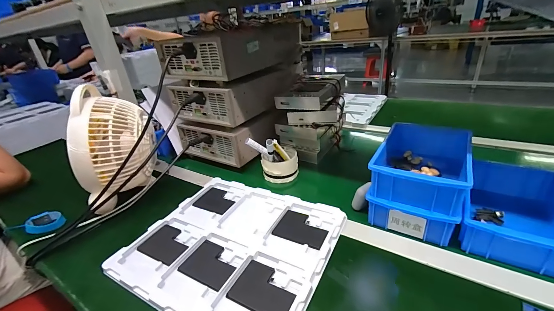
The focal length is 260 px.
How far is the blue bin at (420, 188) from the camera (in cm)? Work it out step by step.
Edges: (367, 168), (472, 168)
Actual size ≈ 17.9 cm
Size in pixels = 472 - 367 = 105 px
Depth = focal length · actual size / size in pixels = 260 · 17.9 / 105 = 44.3 cm
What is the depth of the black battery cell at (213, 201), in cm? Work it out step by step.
Edges: (192, 204), (234, 202)
Actual size ≈ 8.9 cm
Size in pixels = √((234 - 192)² + (204 - 202)²) = 42 px
Depth = focal length · actual size / size in pixels = 260 · 8.9 / 42 = 55.1 cm
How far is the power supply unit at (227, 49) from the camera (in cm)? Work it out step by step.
Edges: (160, 63), (299, 46)
Actual size ≈ 35.9 cm
Size in pixels = √((299 - 160)² + (63 - 46)²) = 140 px
Depth = focal length · actual size / size in pixels = 260 · 35.9 / 140 = 66.7 cm
